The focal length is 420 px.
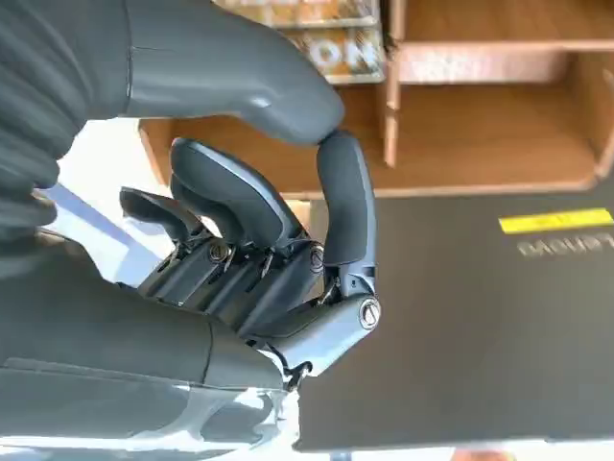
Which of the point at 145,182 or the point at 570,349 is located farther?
the point at 145,182

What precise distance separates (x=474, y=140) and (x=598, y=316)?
139mm

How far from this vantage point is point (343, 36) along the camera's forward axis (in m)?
0.137

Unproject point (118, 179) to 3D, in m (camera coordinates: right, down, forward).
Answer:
(-0.187, -0.051, 0.430)

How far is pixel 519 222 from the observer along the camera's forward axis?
0.971 feet

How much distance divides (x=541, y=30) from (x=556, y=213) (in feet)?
0.596

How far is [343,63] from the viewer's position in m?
0.136

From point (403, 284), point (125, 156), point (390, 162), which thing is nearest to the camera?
point (390, 162)

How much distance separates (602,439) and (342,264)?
171mm

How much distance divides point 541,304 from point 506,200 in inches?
3.89

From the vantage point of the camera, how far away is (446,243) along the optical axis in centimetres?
29.6

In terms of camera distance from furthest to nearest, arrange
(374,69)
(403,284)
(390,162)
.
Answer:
(403,284) > (390,162) > (374,69)

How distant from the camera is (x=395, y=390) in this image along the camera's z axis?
0.755 ft

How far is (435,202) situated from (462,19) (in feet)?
0.607

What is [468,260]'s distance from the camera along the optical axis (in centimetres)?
28.1

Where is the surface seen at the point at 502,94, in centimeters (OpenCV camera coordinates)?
(10.0, -7.0, 20.5)

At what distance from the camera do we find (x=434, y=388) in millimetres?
226

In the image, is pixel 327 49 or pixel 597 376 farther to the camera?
pixel 597 376

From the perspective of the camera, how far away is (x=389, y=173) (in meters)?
0.186

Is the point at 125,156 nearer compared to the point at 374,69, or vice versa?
the point at 374,69

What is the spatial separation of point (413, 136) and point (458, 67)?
46 millimetres

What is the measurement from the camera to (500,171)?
183 millimetres

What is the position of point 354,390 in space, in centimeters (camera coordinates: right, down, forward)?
(2.8, 9.2, 23.5)
